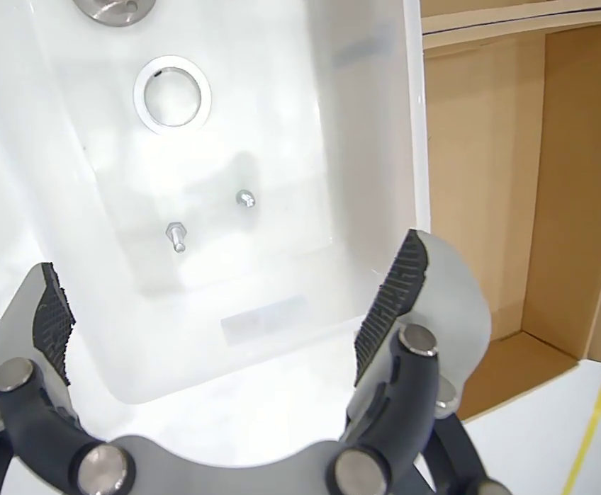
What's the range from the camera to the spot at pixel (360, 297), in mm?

234

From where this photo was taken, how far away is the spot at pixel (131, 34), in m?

0.192

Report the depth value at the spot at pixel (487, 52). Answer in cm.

29.4

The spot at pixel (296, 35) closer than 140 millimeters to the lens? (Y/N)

N

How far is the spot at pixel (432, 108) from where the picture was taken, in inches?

11.5

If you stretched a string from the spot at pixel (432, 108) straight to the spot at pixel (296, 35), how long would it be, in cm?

12.9

